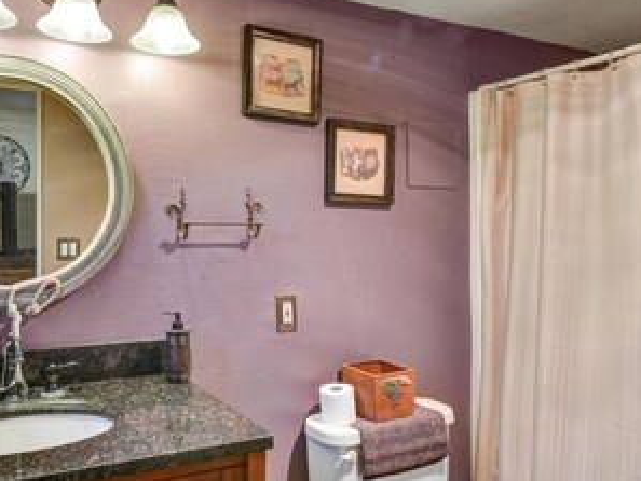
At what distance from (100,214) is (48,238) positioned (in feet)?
0.50

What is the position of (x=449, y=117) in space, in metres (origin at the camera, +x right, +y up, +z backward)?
(0.46, 0.47, -2.16)

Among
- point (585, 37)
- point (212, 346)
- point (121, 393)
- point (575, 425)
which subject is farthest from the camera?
point (585, 37)

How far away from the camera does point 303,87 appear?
177 centimetres

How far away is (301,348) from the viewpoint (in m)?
1.79

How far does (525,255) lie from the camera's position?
6.72ft

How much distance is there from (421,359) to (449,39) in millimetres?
1211

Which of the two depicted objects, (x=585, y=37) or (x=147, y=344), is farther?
(x=585, y=37)

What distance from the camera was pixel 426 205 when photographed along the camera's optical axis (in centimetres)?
213

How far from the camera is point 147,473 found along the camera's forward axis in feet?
3.25

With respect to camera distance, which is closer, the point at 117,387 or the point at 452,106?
the point at 117,387

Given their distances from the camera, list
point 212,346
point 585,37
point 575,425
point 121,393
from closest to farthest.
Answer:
point 121,393 < point 212,346 < point 575,425 < point 585,37

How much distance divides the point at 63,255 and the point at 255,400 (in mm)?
751

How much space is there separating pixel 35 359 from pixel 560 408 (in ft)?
5.40

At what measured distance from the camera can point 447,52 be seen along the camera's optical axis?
7.01 ft

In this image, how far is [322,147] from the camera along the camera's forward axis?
1.84 meters

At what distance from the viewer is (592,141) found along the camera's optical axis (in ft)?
6.13

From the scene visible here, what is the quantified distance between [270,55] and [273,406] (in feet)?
3.70

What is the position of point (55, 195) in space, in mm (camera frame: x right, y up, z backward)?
(-728, 124, -1339)

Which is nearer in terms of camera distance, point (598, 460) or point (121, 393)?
point (121, 393)

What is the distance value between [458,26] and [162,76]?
1220 mm

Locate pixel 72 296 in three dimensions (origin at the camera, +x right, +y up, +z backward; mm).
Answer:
(-685, -153, -1362)

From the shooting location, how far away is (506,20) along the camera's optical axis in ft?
7.02
